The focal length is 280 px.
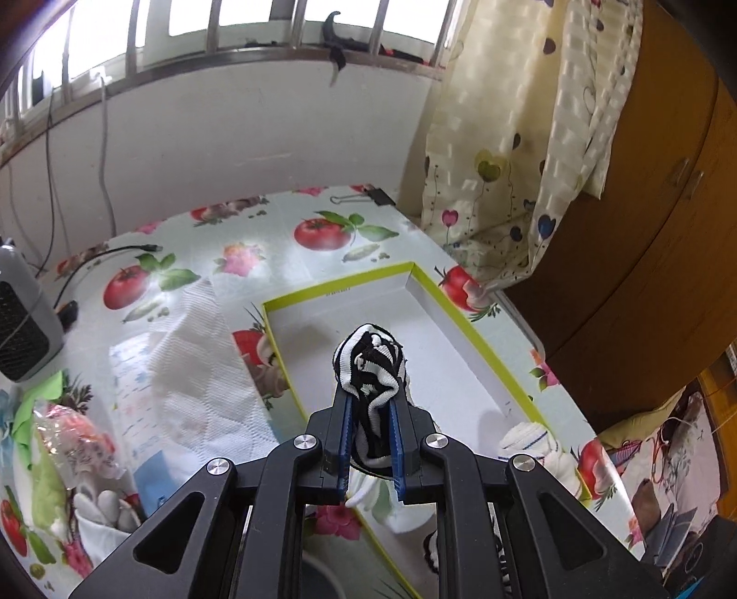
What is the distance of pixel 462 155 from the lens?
0.487m

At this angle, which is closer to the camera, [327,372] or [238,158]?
[327,372]

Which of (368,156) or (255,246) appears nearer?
(255,246)

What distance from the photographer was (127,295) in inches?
8.72

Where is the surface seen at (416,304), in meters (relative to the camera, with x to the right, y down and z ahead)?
(0.048, -0.009, 0.276)

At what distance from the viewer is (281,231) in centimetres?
32.0

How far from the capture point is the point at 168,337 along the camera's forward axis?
0.127 m

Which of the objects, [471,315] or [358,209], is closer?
[471,315]

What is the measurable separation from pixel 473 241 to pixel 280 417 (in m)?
0.588

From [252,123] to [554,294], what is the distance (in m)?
0.967

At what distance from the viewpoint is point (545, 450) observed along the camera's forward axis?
0.149 meters

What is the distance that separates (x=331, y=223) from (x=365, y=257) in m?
0.073

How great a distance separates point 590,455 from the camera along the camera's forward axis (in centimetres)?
18.8

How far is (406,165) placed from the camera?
22.22 inches

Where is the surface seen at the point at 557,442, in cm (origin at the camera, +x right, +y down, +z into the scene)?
(13.7, 9.3, 15.5)

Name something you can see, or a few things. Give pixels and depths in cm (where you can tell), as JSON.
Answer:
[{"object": "bunched black-and-white striped sock", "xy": [368, 363], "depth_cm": 10.9}, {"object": "grey heater", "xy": [23, 322]}]

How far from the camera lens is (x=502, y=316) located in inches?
10.99

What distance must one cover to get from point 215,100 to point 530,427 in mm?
564
